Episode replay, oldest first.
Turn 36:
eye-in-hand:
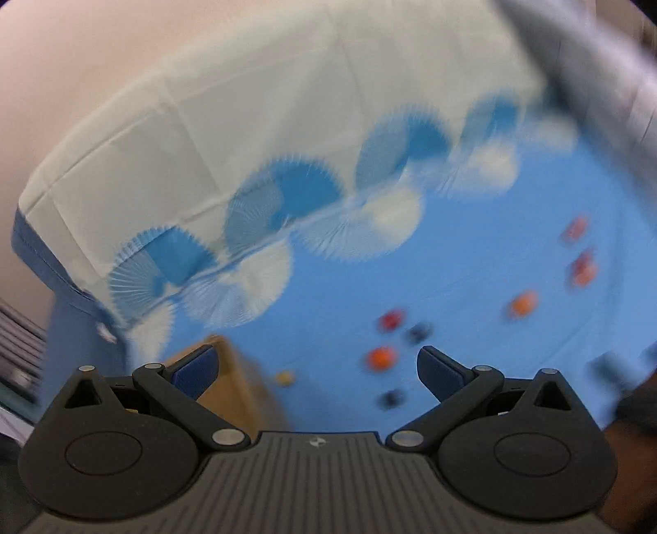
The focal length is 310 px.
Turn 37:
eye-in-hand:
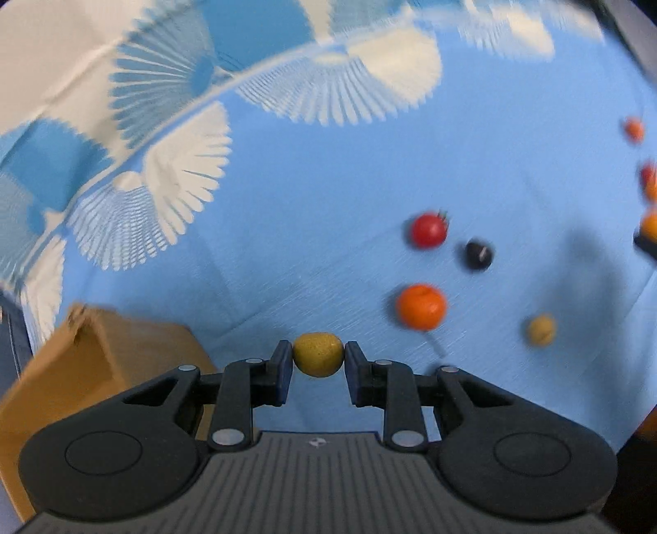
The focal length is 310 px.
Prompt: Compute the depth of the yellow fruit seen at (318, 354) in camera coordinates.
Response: 14.1 cm

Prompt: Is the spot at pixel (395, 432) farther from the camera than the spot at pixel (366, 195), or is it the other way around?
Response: the spot at pixel (366, 195)

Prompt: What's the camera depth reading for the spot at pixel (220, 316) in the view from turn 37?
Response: 26.9 cm

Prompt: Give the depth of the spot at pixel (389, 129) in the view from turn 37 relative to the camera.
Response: 28.6 cm

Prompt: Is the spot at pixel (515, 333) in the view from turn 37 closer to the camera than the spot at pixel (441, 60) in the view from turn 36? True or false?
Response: true

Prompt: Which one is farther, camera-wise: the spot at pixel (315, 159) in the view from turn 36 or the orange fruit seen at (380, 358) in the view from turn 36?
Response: the spot at pixel (315, 159) in the view from turn 36

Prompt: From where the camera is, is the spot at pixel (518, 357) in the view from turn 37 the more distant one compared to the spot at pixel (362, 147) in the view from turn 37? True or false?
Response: false

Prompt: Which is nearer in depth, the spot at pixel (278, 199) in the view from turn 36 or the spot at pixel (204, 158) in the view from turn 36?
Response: the spot at pixel (204, 158) in the view from turn 36

